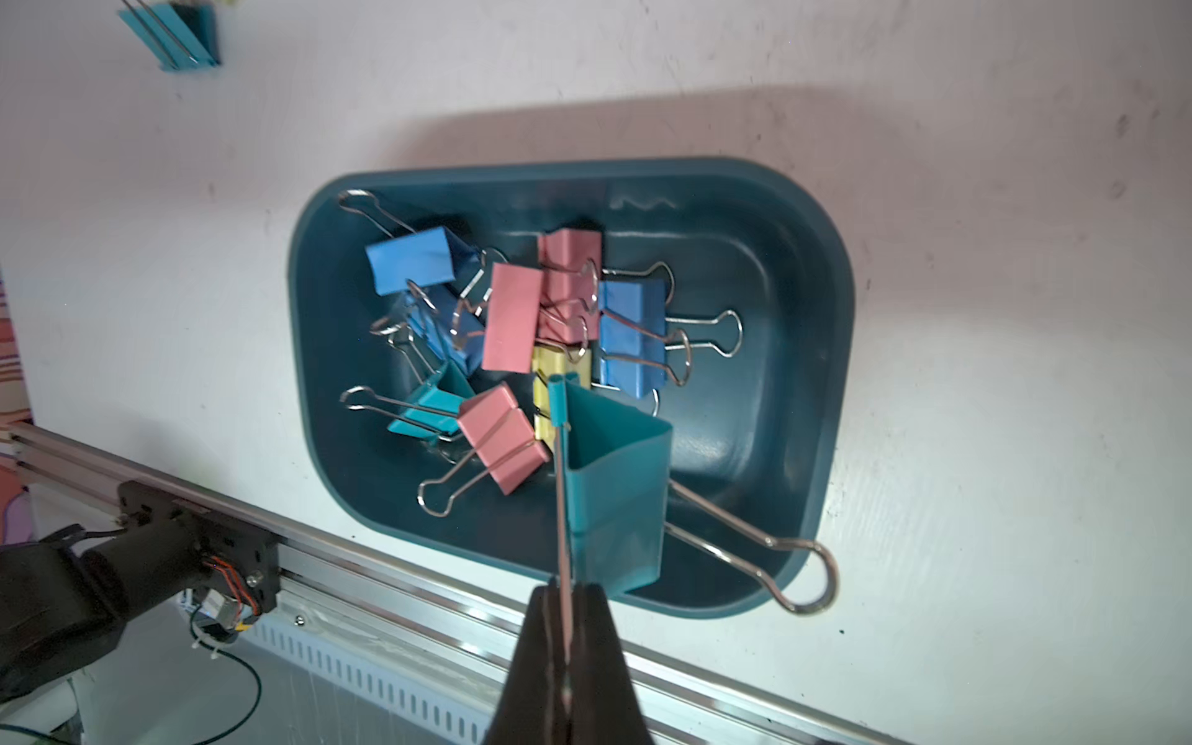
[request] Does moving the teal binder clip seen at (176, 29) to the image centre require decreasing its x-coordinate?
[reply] No.
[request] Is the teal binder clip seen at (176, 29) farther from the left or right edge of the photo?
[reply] Right.
